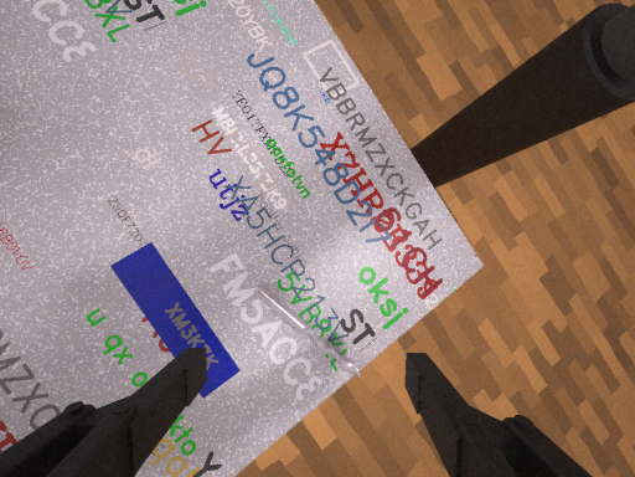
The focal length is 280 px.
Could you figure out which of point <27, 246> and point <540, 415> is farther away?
Point <540, 415> is the farther one.
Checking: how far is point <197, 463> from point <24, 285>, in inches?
Around 5.6 inches, point to point.
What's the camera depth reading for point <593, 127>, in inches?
About 47.4 inches from the camera.
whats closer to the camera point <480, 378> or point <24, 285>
Should be point <24, 285>.
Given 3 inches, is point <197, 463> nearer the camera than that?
No.
